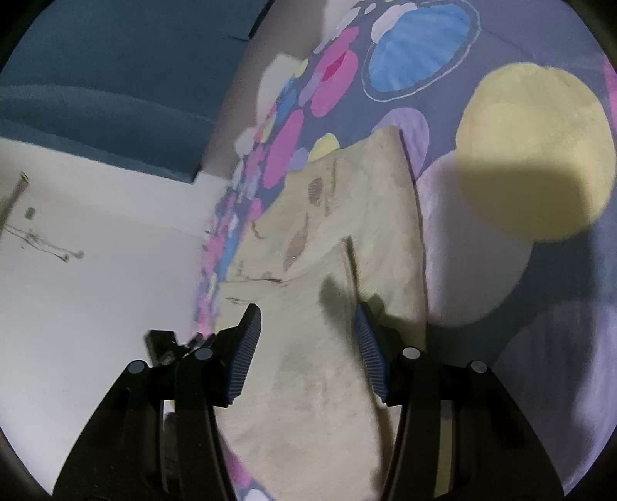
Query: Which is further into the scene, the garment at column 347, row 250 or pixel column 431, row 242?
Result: The garment at column 347, row 250
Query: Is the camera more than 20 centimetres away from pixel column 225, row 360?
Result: No
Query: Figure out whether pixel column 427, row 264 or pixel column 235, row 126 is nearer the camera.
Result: Pixel column 427, row 264
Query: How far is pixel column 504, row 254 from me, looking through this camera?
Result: About 7.5 centimetres
